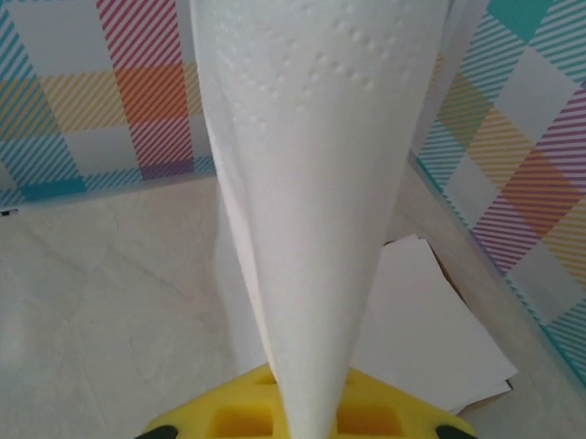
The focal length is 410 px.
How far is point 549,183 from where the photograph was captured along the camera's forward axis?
503 millimetres

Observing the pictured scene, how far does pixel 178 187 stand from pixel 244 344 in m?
0.270

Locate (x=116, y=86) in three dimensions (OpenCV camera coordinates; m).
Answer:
(-0.232, -0.175, 0.539)

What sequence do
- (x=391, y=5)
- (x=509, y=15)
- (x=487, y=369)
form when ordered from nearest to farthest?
(x=391, y=5)
(x=487, y=369)
(x=509, y=15)

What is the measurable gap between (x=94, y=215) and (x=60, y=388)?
23.9 centimetres

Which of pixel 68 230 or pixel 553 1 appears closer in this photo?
pixel 553 1

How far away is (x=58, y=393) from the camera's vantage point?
429 mm

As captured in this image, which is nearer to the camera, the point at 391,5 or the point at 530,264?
the point at 391,5

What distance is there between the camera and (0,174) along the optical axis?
581mm

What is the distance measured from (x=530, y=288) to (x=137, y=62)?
0.611m

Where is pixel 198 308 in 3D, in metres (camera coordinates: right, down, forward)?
(-0.118, 0.110, 0.506)

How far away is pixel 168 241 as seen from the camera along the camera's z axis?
563 mm

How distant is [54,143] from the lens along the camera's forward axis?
0.572 m

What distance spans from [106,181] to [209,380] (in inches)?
14.93

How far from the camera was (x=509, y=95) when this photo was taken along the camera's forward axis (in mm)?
532

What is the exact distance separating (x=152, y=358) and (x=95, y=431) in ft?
0.287

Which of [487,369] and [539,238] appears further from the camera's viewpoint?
[539,238]

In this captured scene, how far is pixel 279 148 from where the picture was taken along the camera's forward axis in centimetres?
5.6

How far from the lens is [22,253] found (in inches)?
20.84

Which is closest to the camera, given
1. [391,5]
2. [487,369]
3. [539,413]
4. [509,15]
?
[391,5]

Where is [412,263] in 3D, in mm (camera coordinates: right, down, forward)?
(150, 55, 507)

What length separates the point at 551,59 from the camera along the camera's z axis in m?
0.469

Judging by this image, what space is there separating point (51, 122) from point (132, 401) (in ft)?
1.231
